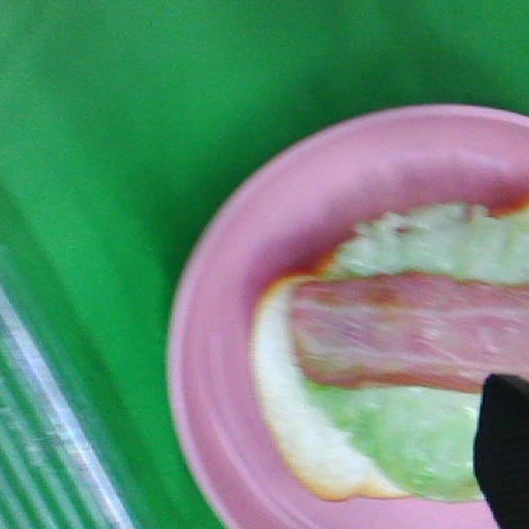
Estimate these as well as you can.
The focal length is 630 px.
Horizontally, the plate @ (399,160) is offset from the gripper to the right.
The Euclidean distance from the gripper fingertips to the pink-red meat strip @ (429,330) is 141 mm.
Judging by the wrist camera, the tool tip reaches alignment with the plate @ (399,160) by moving up.
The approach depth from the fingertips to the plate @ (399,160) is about 139 mm.
